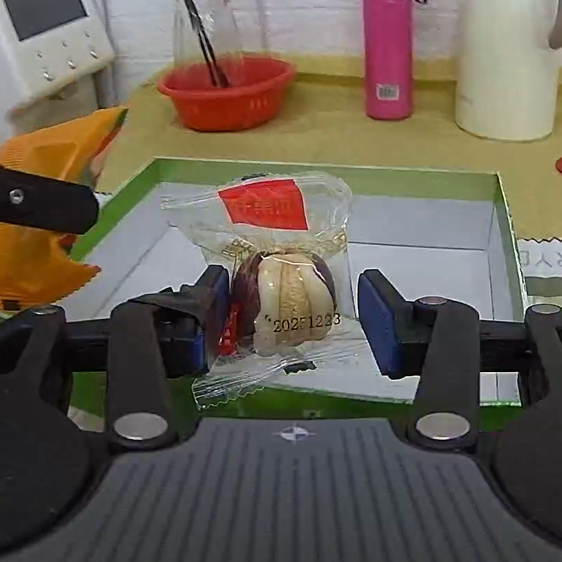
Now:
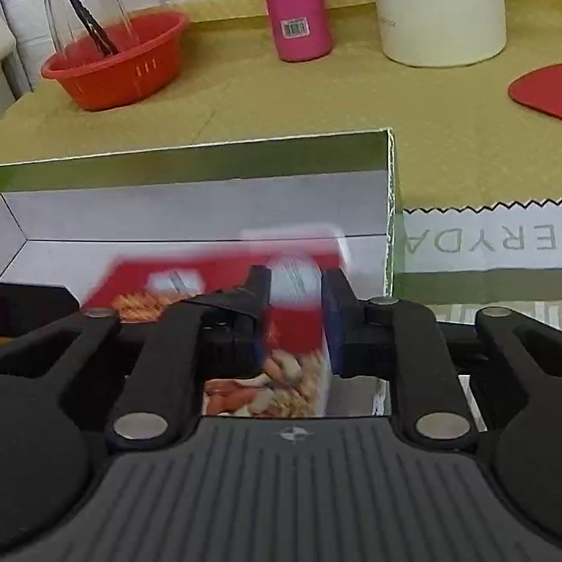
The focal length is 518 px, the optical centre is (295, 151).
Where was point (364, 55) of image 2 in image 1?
[437, 122]
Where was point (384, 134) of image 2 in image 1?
[493, 176]
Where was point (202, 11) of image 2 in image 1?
[301, 63]
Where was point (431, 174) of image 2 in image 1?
hidden
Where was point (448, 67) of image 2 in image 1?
[508, 141]
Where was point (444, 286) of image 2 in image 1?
hidden
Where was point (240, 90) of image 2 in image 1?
[338, 135]
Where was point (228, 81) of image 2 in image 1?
[326, 127]
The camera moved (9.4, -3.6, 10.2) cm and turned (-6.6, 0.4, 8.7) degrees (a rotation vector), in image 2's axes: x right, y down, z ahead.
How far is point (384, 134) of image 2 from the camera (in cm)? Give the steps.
In image 1: (493, 176)
Lens distortion: too large to triangulate
Estimated depth ≈ 24.9 cm
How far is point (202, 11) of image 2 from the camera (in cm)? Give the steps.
In image 1: (301, 63)
Lens distortion: too large to triangulate
Estimated depth ≈ 62.5 cm
